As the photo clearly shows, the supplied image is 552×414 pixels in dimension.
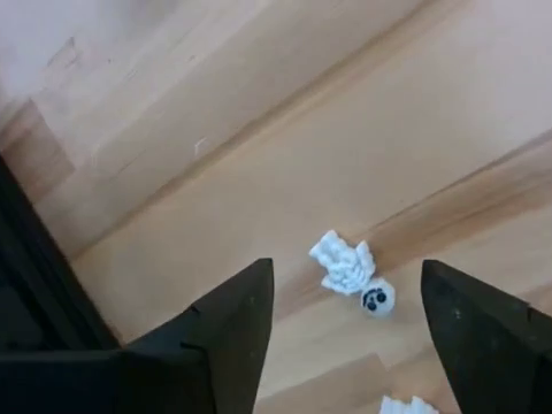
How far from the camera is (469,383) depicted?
7.6 centimetres

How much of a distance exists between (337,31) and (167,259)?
118mm

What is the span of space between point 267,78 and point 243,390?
105 mm

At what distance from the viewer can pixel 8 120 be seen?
0.627 feet

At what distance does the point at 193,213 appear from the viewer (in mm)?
163

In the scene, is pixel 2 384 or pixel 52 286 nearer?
pixel 2 384

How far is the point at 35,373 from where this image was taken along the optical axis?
0.123 feet

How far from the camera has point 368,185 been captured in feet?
0.435

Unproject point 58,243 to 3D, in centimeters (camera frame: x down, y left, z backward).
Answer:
(1.8, 10.7, -19.5)

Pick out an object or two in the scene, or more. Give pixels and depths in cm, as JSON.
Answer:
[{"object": "white ghost-like trinket", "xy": [339, 259], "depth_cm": 13.9}]

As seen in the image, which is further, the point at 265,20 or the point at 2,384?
the point at 265,20

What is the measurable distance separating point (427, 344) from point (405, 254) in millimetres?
36

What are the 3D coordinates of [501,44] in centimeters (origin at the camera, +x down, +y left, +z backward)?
(-5.1, -7.0, -10.9)

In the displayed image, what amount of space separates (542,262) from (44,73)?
217mm

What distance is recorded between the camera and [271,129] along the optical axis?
0.468 ft

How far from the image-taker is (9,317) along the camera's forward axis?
0.529 ft

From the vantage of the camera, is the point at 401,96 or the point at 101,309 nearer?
the point at 401,96

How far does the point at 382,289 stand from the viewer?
0.138 metres
